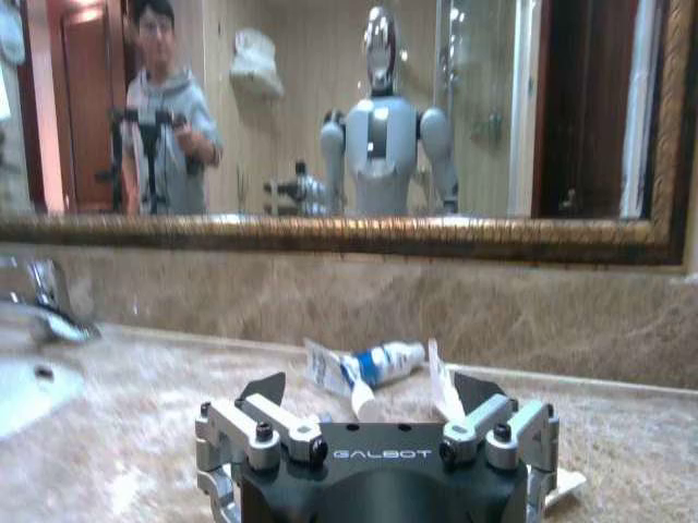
Range to the point at 250,159? Answer in m.
~2.729 meters

Tell me how far into the scene the blue-capped tube at 364,365 sits, measured from the camera. Answer in m.
~0.489 meters

The point at 208,258 is how far from the camera? Answer in m.
~0.666 meters

Looking at this photo, what's the depth of the point at 77,190? Answer in m.
~2.209 meters

Ranking the point at 133,131 and the point at 474,102 by distance from the camera, which comes out farther?
the point at 474,102

i need the depth for the point at 291,455
Answer in m.
~0.125 meters

depth from camera for the point at 576,258
Answer in m.
~0.515 meters

